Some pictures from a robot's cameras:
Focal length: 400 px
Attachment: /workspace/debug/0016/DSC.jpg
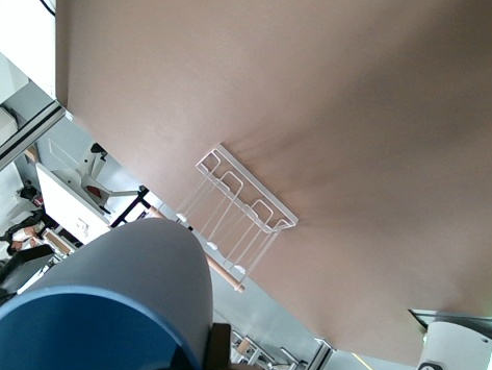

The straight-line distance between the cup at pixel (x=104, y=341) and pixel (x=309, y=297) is 103 cm.
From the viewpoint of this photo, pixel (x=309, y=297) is 115 cm away.
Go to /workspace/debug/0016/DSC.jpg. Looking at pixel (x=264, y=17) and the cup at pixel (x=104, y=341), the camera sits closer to the cup at pixel (x=104, y=341).
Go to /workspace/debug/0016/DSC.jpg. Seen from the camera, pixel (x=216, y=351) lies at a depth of 13 cm.
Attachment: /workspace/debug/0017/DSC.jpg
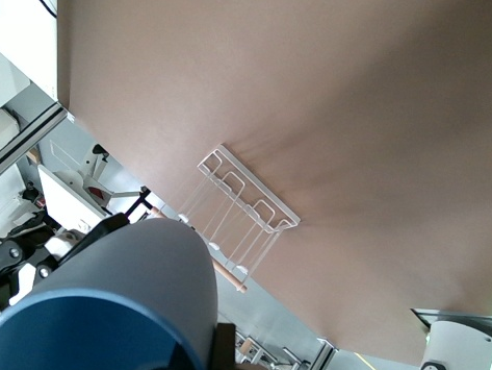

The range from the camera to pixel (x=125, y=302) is 12 cm.
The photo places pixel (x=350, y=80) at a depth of 50 cm.
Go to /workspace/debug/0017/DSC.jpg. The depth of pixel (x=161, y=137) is 95 cm.
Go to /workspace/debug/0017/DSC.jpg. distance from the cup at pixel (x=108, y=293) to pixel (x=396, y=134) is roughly 48 cm
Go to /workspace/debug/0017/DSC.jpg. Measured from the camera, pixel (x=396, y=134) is 52 cm away.
